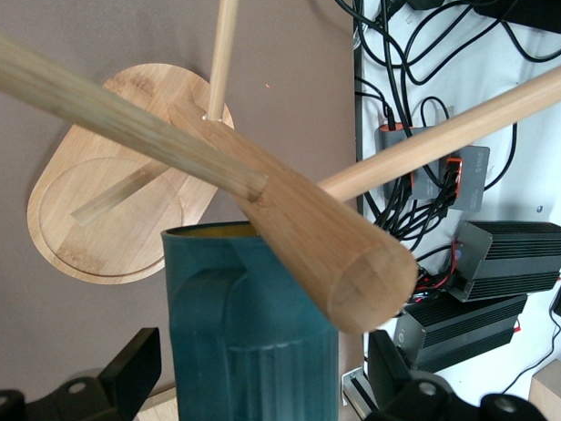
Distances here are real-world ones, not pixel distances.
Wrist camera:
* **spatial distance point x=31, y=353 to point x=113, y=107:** 0.389 m.
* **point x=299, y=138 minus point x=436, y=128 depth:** 0.276 m.
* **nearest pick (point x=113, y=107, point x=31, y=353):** Point x=113, y=107.
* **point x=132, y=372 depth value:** 0.125 m.
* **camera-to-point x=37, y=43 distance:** 0.266 m.
